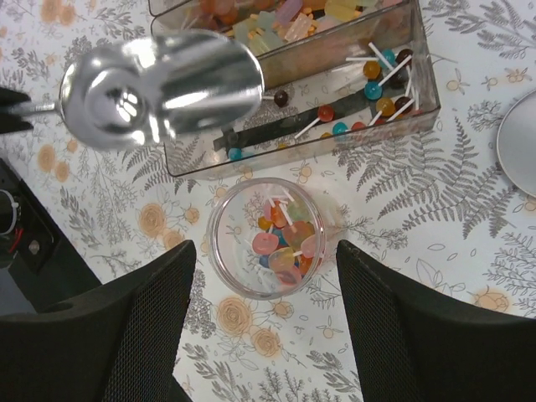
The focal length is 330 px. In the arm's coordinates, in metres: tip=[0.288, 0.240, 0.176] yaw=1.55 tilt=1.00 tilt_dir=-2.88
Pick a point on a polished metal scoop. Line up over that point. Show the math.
Polished metal scoop: at (147, 91)
Spot straight below the gripper: (321, 239)
Error right in the picture ≈ -0.068 m
Error up in the picture ≈ 0.083 m
Picture right, in the arm's axes = (cos(yaw), sin(yaw)) = (cos(1.55), sin(1.55)) = (0.021, 1.000)
Picture up, in the arm's axes = (-sin(yaw), cos(yaw)) = (-1.000, 0.021)
Move = error right × picture right + error up × picture up = -0.068 × (0.021, 1.000) + 0.083 × (-1.000, 0.021) = (-0.084, -0.066) m
New position = tip + move = (0.288, 0.240) + (-0.084, -0.066) = (0.204, 0.174) m
Length of the move = √((-0.084)² + (-0.066)²) = 0.107 m
Lined up before the move (within 0.02 m)? 0.107 ≥ 0.02, so no
